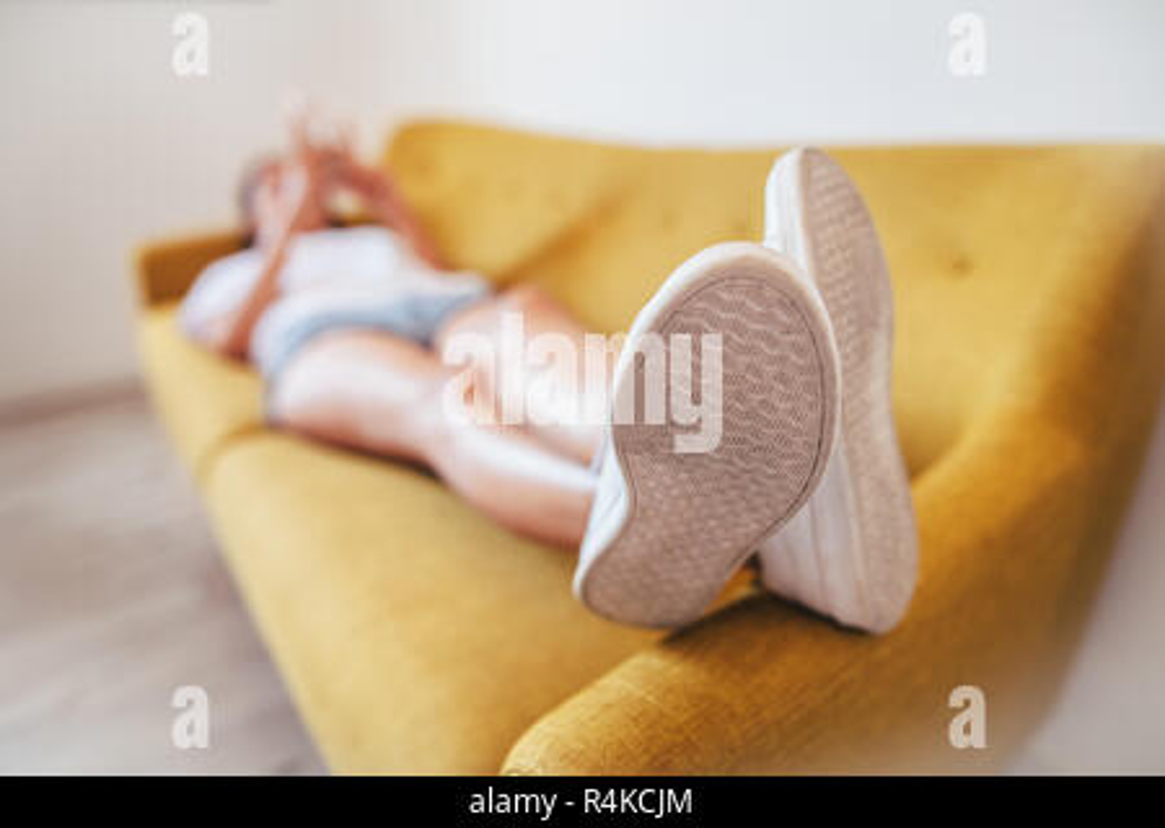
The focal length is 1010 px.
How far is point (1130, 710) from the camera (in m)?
0.985
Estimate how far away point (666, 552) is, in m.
0.626
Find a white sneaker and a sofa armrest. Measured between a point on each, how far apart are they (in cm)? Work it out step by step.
White sneaker: pixel (865, 446), depth ≈ 62.3 cm
Sofa armrest: pixel (858, 676), depth ≈ 65.6 cm
Difference in the image plane ≈ 15.1 cm
Depth difference = 65.6 − 62.3 = 3.3 cm
Distance = √(difference in the image plane² + depth difference²) = √(15.1² + 3.3²) = 15.5 cm
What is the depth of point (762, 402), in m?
0.555
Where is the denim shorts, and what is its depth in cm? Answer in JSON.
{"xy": [355, 316], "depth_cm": 129.2}
